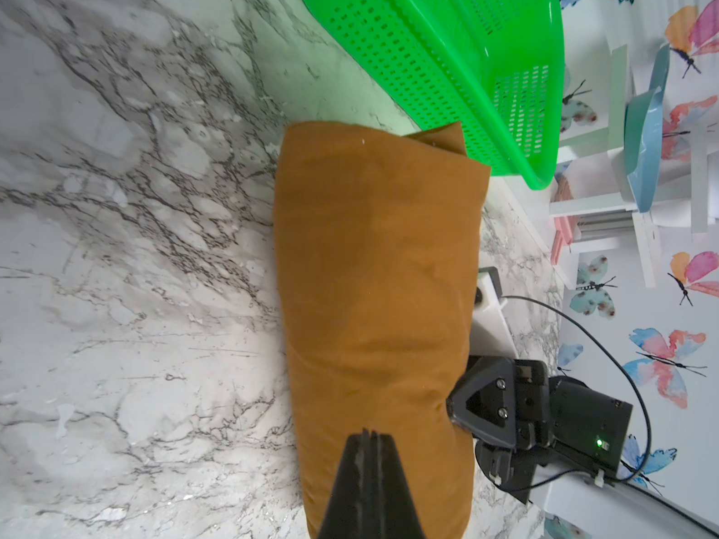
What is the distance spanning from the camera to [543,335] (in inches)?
25.56

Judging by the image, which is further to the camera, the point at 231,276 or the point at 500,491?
the point at 500,491

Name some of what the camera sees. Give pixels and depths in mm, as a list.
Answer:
- roll (372, 279): 166 mm

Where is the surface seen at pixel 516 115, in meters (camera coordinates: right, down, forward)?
(0.220, -0.202, 0.428)

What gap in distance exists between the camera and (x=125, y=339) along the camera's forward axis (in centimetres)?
17.4

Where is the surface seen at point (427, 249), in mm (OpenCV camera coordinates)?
(37, -10, 167)

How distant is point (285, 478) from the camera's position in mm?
239

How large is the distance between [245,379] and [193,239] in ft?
0.319

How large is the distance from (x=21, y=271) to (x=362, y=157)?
171 millimetres

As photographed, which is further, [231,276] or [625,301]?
[625,301]

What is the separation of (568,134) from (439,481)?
2.145 ft

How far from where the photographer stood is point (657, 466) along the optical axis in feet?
1.970

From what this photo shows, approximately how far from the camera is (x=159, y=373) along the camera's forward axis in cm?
18.4

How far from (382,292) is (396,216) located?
3.9 centimetres

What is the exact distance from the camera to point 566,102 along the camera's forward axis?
539mm

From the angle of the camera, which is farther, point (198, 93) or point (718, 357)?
point (718, 357)

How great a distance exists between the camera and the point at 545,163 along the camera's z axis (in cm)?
38.6

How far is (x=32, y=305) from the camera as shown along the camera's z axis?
0.492ft
